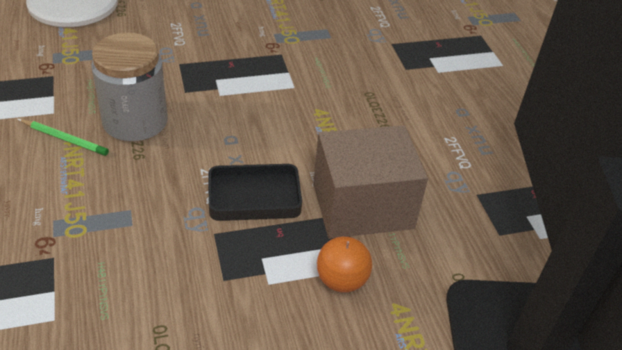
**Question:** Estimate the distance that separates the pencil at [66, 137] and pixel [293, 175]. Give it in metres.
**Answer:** 0.298 m

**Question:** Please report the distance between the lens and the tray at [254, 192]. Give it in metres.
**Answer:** 0.876 m

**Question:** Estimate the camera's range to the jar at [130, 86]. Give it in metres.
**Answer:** 0.860 m

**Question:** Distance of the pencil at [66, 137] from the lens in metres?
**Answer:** 0.914 m

